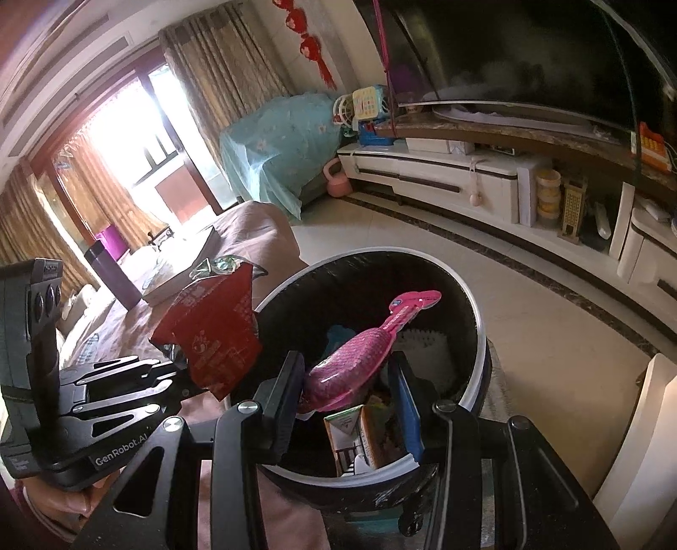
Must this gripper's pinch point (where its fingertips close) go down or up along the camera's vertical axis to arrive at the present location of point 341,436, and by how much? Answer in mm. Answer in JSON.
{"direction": "down", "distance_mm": 58}

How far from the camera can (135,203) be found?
2674 mm

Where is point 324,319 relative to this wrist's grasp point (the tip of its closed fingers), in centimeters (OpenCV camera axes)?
(-2.2, -0.6, 15.0)

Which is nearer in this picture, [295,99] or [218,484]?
[218,484]

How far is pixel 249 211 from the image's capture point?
0.587 meters

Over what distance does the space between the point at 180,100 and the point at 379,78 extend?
1842 mm

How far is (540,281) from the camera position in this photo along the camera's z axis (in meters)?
0.687

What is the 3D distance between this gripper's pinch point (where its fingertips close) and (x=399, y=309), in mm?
43

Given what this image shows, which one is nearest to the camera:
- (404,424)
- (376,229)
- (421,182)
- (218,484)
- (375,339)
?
(218,484)

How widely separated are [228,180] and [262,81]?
3.438 feet

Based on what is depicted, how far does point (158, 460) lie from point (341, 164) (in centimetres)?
175.8

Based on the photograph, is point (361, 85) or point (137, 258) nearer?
point (361, 85)

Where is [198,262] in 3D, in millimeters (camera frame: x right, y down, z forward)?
(-271, -52, 431)

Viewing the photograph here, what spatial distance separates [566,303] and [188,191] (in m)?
4.056

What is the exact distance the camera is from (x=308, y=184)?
5.267ft

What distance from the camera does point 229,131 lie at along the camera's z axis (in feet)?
5.667

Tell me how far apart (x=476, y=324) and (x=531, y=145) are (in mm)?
755

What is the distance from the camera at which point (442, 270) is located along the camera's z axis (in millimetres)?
192

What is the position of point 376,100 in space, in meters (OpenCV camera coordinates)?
(0.171, -0.996, 1.091)

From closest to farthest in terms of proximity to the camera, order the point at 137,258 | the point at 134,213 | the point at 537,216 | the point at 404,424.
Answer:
the point at 404,424 → the point at 537,216 → the point at 137,258 → the point at 134,213

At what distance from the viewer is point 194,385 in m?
0.131

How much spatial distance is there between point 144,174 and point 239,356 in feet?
13.609

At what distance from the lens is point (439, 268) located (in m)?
0.195

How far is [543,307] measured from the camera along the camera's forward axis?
0.627 m

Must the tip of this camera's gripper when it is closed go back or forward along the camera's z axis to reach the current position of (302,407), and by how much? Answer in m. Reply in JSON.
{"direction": "back", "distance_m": 0.024}

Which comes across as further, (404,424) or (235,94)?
(235,94)

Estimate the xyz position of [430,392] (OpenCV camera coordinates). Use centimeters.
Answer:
(3.1, 3.7, 8.6)
